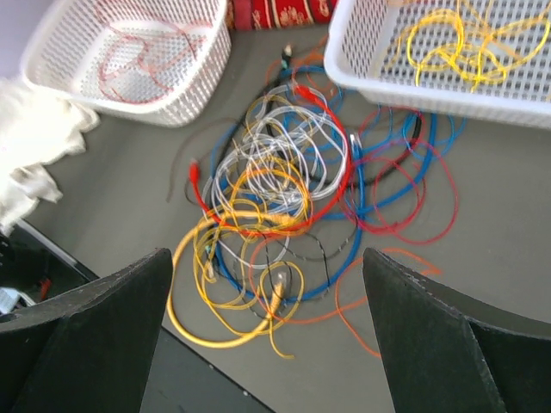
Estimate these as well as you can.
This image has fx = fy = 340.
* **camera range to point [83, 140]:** 58.9 centimetres.
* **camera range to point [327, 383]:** 37.5 centimetres.
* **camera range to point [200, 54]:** 46.4 centimetres.
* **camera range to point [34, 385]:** 6.2 centimetres.
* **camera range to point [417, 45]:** 45.2 centimetres.
